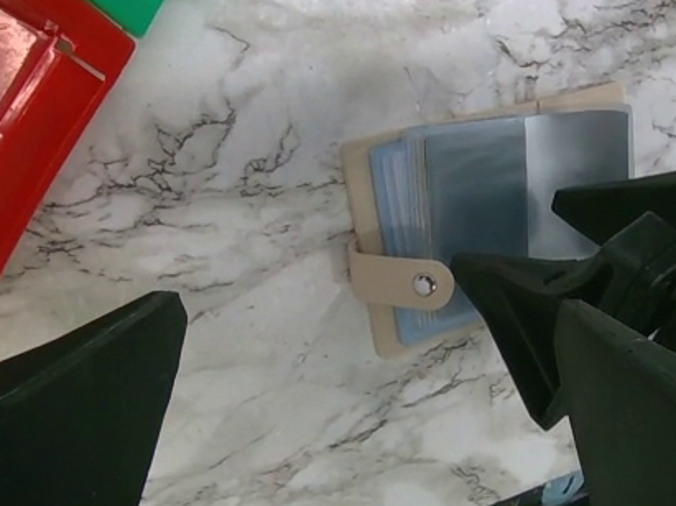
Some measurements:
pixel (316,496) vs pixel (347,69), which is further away pixel (316,496)
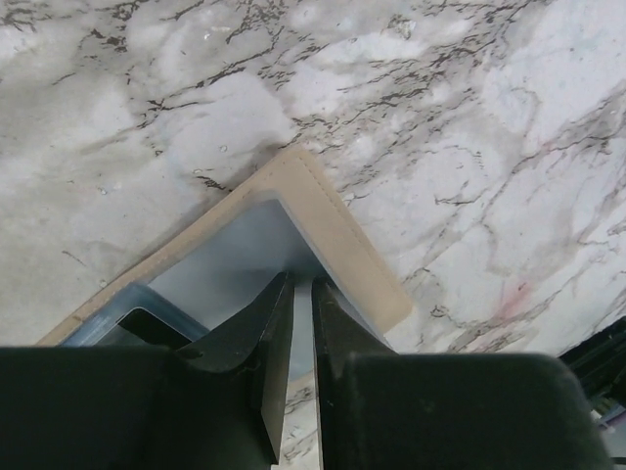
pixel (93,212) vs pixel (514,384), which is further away pixel (93,212)
